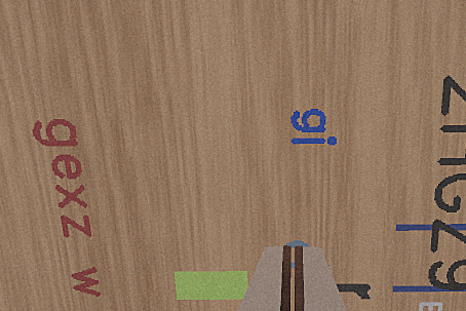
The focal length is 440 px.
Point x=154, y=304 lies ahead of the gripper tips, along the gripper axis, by 4.5 centimetres.
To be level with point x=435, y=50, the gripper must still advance 4.6 centimetres.
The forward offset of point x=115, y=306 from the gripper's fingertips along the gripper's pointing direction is 4.5 centimetres.
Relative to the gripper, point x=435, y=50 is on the right.
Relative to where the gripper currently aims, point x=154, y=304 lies 4.6 centimetres left and 5.2 centimetres down.
